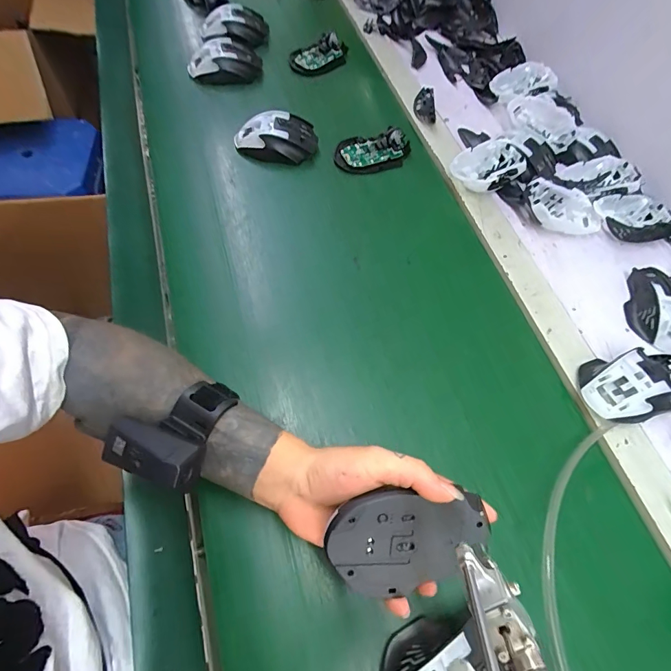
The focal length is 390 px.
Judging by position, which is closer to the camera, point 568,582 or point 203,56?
point 568,582

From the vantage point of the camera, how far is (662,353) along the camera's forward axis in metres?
0.461

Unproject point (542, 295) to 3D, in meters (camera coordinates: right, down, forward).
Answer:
(0.260, -0.050, 0.484)

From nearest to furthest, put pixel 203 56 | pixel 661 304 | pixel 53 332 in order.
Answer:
pixel 53 332, pixel 661 304, pixel 203 56

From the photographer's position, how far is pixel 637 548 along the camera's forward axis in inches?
19.72

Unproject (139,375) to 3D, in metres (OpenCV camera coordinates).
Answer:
(-0.154, 0.032, 0.303)

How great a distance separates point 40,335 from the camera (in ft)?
0.955

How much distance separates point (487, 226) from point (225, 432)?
438mm

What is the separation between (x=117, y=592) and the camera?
0.384 m

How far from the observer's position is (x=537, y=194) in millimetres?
523

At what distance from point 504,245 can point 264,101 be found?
0.475m

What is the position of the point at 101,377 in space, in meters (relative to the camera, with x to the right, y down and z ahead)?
(-0.182, 0.033, 0.299)

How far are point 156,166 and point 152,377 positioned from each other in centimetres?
80.3

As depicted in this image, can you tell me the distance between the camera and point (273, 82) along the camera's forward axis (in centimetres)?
61.2

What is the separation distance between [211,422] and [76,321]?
0.143 m

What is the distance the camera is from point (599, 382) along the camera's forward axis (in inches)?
16.06

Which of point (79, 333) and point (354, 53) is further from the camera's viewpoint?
point (354, 53)

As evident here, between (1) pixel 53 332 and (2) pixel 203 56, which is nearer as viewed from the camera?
(1) pixel 53 332

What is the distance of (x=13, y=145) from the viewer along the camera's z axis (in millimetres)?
870

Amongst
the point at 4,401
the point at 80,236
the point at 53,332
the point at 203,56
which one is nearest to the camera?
the point at 4,401

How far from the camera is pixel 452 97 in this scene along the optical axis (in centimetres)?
68.0

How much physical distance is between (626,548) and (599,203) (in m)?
0.468

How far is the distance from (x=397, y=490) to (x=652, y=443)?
331 mm
